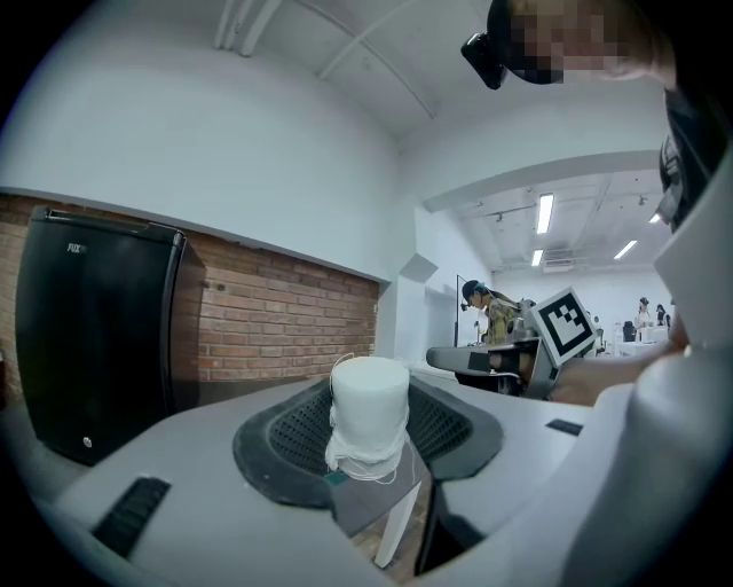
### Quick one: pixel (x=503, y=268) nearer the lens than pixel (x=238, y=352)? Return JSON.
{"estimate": false}

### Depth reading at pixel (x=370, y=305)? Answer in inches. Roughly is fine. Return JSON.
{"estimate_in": 53}

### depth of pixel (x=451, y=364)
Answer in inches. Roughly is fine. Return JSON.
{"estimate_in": 7}

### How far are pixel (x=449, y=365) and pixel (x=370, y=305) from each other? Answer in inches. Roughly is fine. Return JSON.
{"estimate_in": 45}

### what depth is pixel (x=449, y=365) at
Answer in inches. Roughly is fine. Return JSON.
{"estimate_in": 7}

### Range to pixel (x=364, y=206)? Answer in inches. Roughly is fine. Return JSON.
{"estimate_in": 46}

